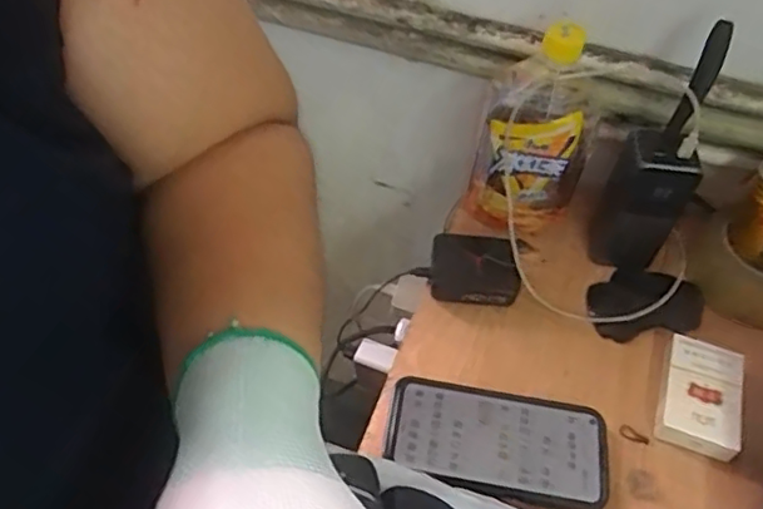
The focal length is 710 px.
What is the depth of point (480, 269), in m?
0.61
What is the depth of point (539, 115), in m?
0.57
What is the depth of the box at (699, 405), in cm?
56.3
